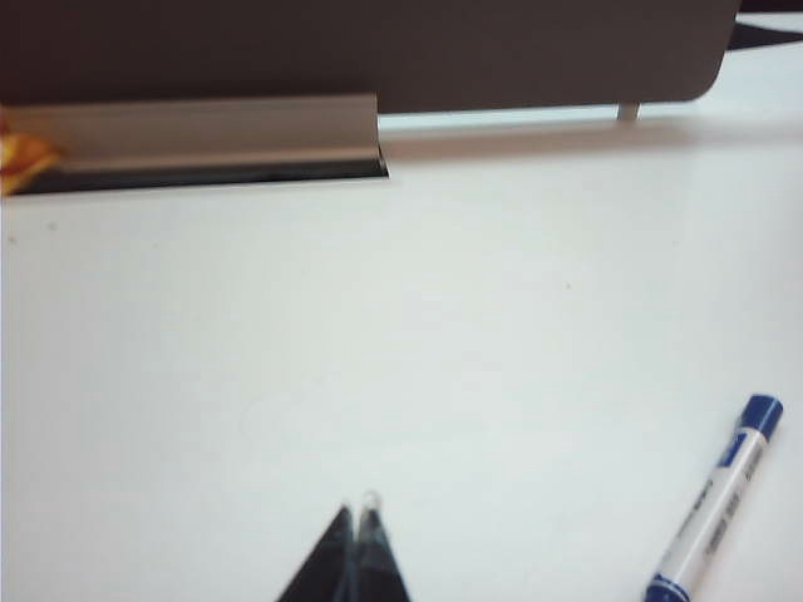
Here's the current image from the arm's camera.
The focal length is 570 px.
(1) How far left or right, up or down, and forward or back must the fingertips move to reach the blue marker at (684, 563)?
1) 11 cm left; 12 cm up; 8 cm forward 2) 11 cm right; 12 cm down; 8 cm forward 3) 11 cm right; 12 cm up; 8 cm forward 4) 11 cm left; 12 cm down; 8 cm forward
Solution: 2)
